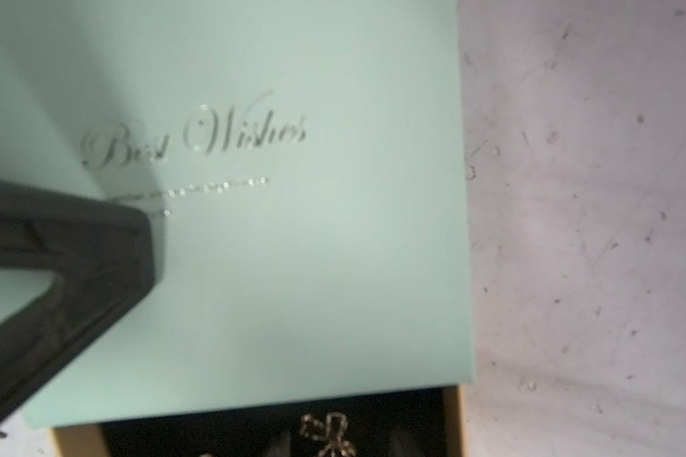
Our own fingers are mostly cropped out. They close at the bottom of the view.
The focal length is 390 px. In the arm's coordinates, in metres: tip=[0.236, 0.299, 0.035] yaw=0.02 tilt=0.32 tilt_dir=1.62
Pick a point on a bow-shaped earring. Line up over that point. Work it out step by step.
Bow-shaped earring: at (337, 454)
Spot straight below the gripper: (345, 408)
Error right in the picture ≈ -0.002 m
Error up in the picture ≈ -0.008 m
Picture right, in the arm's axes = (cos(yaw), sin(yaw)) = (cos(0.02), sin(0.02)) = (1.000, 0.020)
Picture up, in the arm's axes = (-sin(yaw), cos(yaw)) = (-0.020, 1.000)
Move = error right * picture right + error up * picture up = -0.002 * (1.000, 0.020) + (-0.008) * (-0.020, 1.000) = (-0.002, -0.008) m
Goal = tip + move = (0.236, 0.299) + (-0.002, -0.008) = (0.234, 0.291) m
Length of the move = sqrt((-0.002)^2 + (-0.008)^2) = 0.008 m
Already lined up (within 0.02 m)? 0.008 < 0.02, so yes
